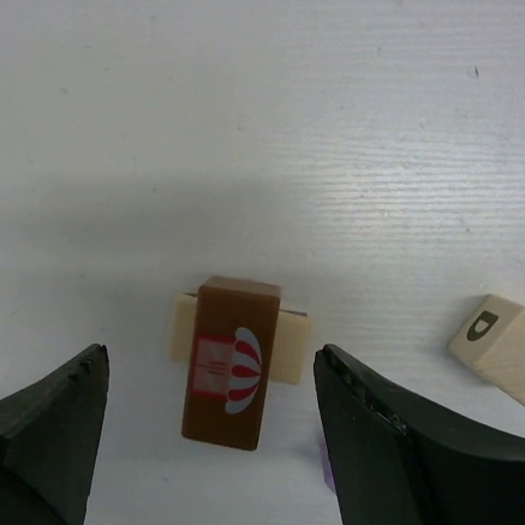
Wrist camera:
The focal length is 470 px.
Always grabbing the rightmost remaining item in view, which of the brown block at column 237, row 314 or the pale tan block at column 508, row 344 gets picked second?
the brown block

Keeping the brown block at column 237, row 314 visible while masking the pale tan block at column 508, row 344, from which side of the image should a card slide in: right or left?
right

